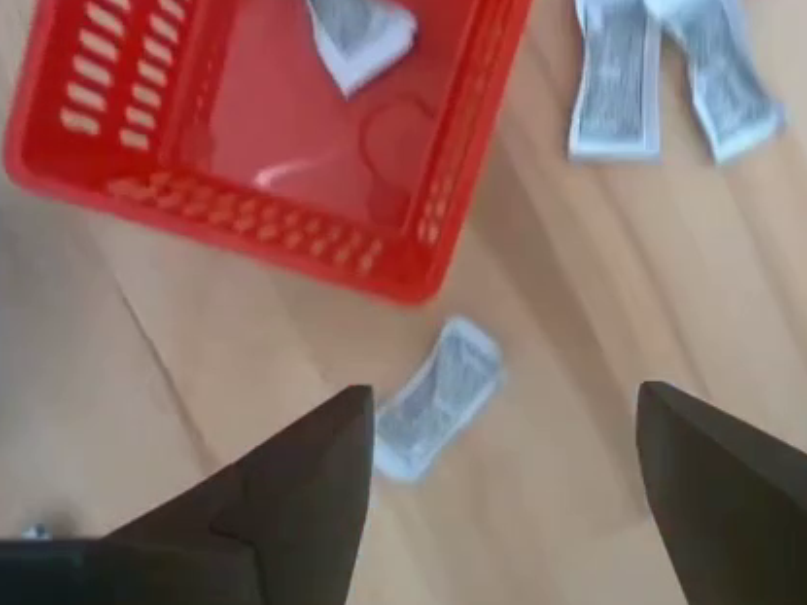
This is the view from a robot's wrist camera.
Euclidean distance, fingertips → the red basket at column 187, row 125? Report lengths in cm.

15.8 cm

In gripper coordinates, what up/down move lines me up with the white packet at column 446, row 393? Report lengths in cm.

Down 5.1 cm

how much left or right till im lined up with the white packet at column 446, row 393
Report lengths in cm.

Left 1.3 cm

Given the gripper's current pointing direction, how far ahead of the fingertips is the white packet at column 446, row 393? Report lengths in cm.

9.7 cm

